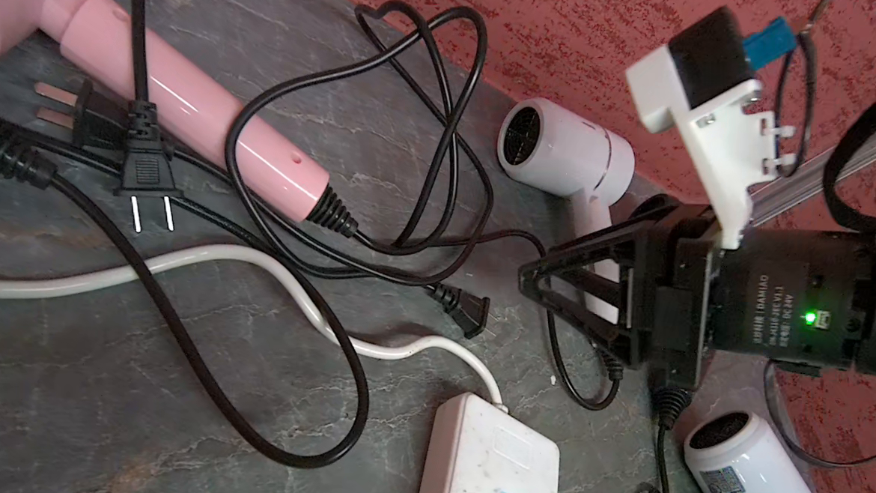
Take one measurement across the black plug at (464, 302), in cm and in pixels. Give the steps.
True size ≈ 3.6 cm
Edges: (449, 284), (485, 327)
Size in the image = sqrt((485 - 449)^2 + (327 - 284)^2) = 56 px
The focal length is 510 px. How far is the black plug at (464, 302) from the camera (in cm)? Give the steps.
Distance from the camera = focal length * true size / size in the image = 510 * 3.6 / 56 = 32.8 cm
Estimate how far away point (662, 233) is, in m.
0.23
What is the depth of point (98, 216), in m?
0.21
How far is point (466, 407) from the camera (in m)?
0.28
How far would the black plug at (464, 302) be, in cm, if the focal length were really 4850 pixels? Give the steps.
Distance from the camera = focal length * true size / size in the image = 4850 * 3.6 / 56 = 311.8 cm
